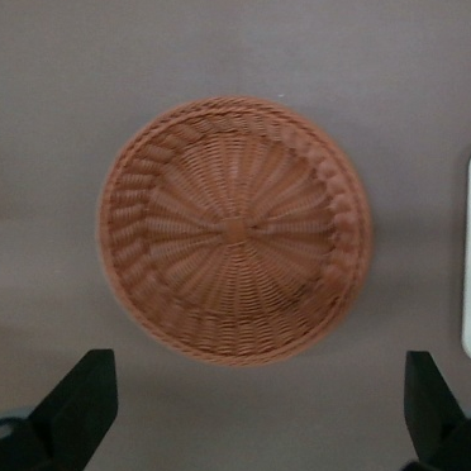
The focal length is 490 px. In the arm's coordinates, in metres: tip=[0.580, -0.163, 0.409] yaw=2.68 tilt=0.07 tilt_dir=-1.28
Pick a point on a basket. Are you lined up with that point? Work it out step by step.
Basket: pixel (234, 229)
Where the gripper would land: (305, 207)
Offset right in the image: about -0.081 m
Offset up in the image: about -0.026 m
Image right, in the arm's axes = (cos(yaw), sin(yaw)) = (cos(2.68), sin(2.68)) = (-0.895, 0.445)
Image up, in the arm's axes = (-sin(yaw), cos(yaw)) = (-0.445, -0.895)
Move = offset right * image right + offset up * image up = -0.081 * (-0.895, 0.445) + (-0.026) * (-0.445, -0.895) = (0.084, -0.013) m
New position = tip + move = (0.580, -0.163) + (0.084, -0.013) = (0.664, -0.176) m
Length of the move = sqrt(0.084^2 + (-0.013)^2) = 0.085 m
Lined up (within 0.02 m)? 0.085 >= 0.02, so no
